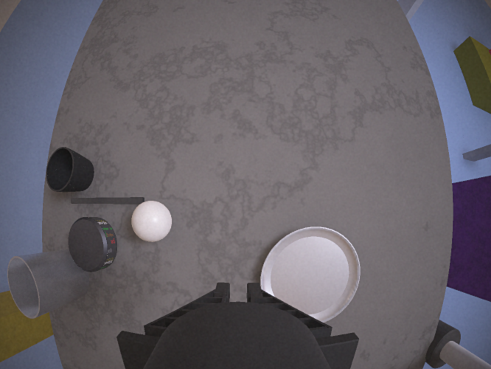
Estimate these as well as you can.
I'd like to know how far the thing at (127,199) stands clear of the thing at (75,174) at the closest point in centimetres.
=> 1 cm
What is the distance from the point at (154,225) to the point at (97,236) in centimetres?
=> 10 cm
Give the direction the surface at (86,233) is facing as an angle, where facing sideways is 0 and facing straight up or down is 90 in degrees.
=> 90°
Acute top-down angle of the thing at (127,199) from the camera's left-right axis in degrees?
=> 0°
